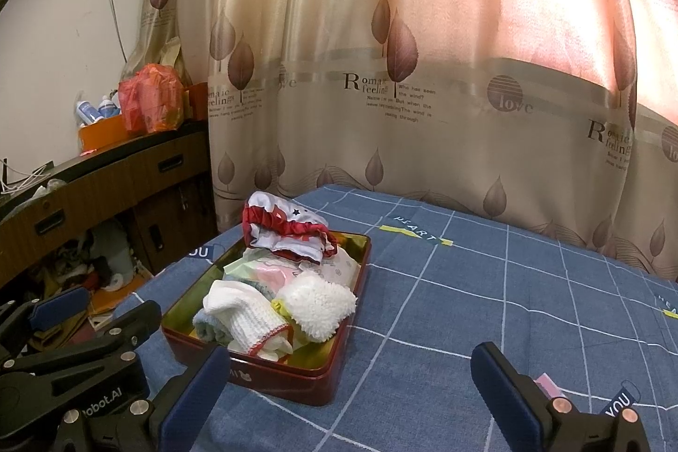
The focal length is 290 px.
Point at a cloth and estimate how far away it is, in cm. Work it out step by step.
Pixel: (317, 305)
Endpoints: (297, 277), (338, 324)
Span in pixels = √((338 - 297)² + (324 - 277)²) = 62 px
Physical span ≈ 5.3 cm
Distance = focal length × physical span / span in pixels = 290 × 5.3 / 62 = 24.8 cm
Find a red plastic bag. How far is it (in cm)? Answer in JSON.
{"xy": [151, 98], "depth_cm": 59.8}
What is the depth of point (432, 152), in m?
0.567
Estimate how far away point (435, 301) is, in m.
0.349
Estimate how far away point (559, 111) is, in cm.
39.5
